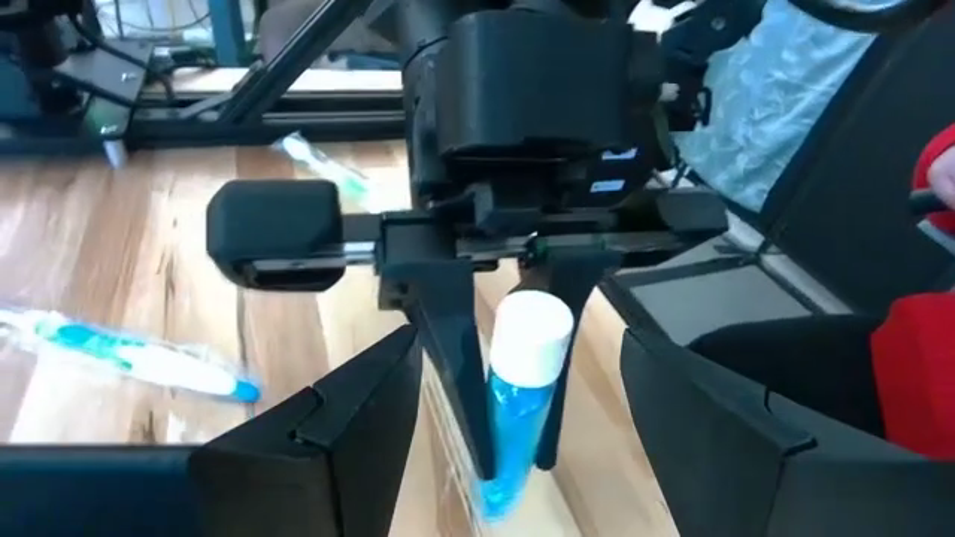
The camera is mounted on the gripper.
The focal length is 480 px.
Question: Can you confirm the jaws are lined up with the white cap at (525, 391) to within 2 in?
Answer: Yep

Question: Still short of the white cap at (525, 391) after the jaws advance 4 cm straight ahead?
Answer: Nope

